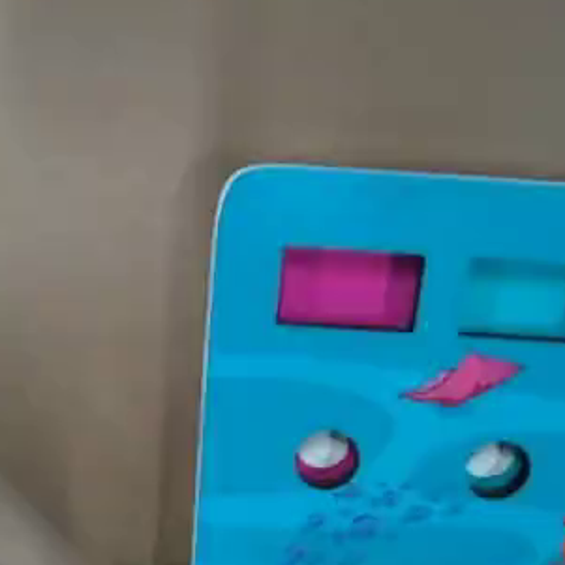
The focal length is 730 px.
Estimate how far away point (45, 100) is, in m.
0.12
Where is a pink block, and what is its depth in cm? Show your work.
Pixel: (340, 288)
Edge pixels: (280, 284), (416, 292)
Span in the image = √((416 - 280)² + (292 - 284)²) = 136 px
True span ≈ 2.4 cm
Distance from the camera = focal length · true span / span in the image = 730 · 2.4 / 136 = 12.9 cm
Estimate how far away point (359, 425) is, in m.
0.13
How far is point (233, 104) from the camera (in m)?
0.12
